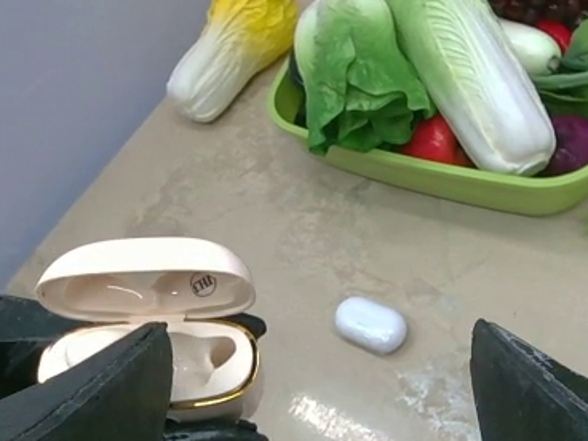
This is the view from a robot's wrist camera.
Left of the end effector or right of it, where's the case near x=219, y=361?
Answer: Left.
